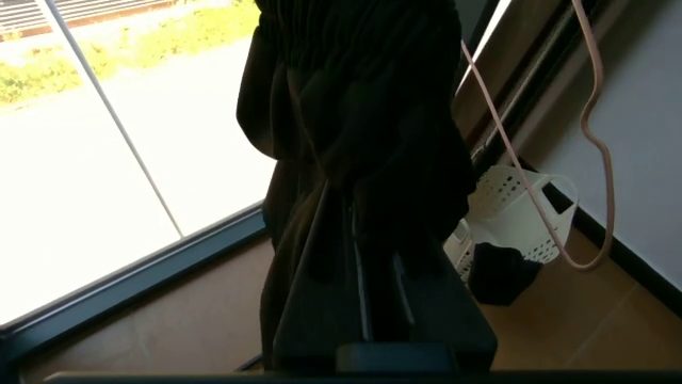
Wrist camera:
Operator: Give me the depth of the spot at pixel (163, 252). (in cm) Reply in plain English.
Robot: Estimated at 121 cm.
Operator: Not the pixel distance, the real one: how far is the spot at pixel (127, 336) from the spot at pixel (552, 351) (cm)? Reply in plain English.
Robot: I'd say 147 cm.
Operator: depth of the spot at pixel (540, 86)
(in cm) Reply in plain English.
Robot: The camera is 121 cm from the spot at pixel (540, 86).
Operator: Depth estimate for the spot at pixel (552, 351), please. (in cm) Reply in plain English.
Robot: Roughly 125 cm from the viewpoint.
